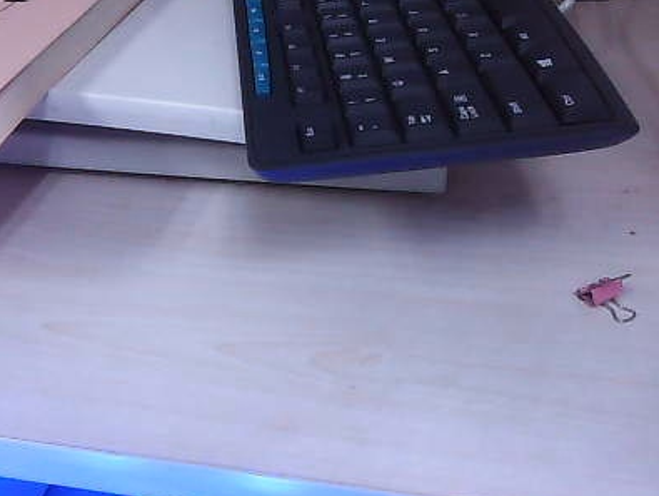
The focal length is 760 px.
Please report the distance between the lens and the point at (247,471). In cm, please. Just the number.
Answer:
25.5
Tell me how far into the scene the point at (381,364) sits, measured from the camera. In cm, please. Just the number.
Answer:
29.0
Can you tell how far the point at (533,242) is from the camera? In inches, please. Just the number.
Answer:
13.6
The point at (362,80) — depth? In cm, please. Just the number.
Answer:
30.4
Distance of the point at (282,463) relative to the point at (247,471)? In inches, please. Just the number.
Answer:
0.5
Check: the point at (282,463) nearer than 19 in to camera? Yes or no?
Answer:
Yes
